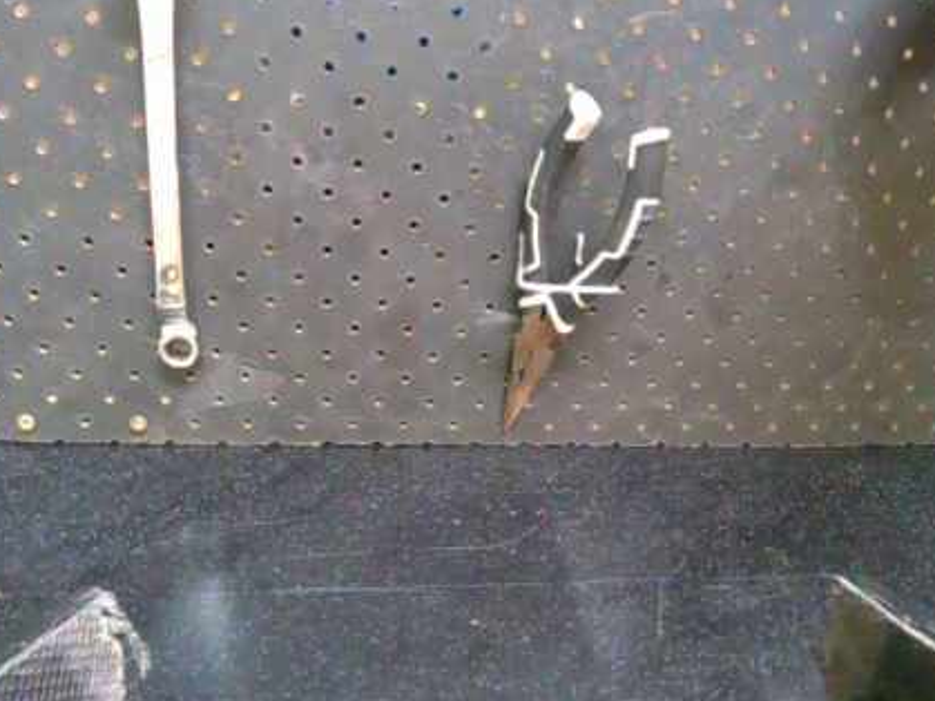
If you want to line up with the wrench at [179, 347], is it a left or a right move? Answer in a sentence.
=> Relative to the gripper, the wrench at [179, 347] is on the left.
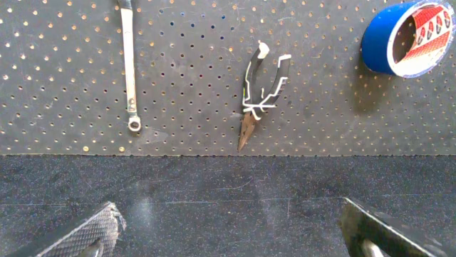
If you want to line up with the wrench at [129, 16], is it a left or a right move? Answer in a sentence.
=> Relative to the gripper, the wrench at [129, 16] is on the left.
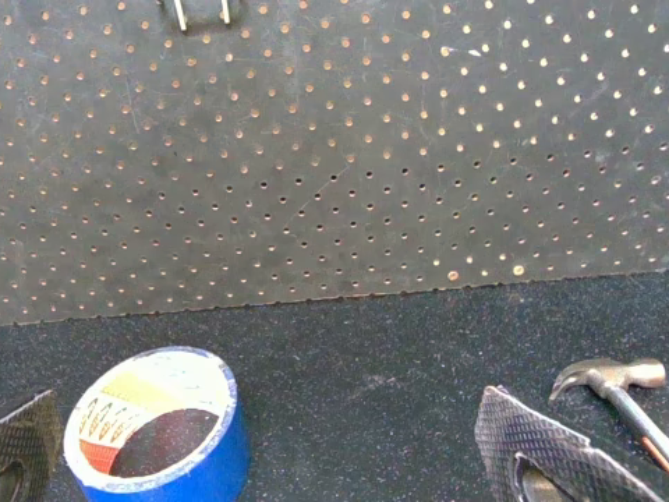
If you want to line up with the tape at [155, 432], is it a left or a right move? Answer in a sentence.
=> Relative to the gripper, the tape at [155, 432] is on the left.
